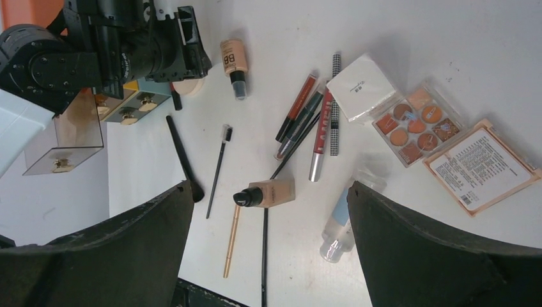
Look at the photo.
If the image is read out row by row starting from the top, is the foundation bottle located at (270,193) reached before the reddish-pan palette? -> No.
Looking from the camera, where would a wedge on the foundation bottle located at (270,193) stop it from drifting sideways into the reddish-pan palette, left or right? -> Right.
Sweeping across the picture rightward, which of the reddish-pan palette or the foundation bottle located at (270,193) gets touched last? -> The reddish-pan palette.
